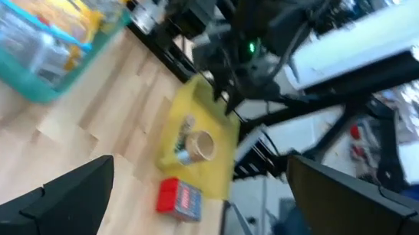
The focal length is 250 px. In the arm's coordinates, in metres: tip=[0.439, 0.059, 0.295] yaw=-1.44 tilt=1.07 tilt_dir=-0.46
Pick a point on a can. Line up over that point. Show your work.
Can: at (197, 144)
Spot straight below the gripper: (10, 217)
Gap right in the picture ≈ 0.230 m
Gap up in the picture ≈ 0.133 m
Picture right, in the arm's axes = (cos(yaw), sin(yaw)) = (cos(-1.44), sin(-1.44)) = (0.130, -0.991)
Picture up, in the arm's axes = (-sin(yaw), cos(yaw)) = (0.991, 0.130)
Move = gap right · picture right + gap up · picture up = 0.230 · (0.130, -0.991) + 0.133 · (0.991, 0.130) = (0.162, -0.211) m
Target = tip + move = (0.439, 0.059) + (0.162, -0.211) = (0.601, -0.152) m
Distance to move = √(0.162² + (-0.211)²) = 0.266 m
Lined up already (within 0.02 m)? 0.266 ≥ 0.02, so no
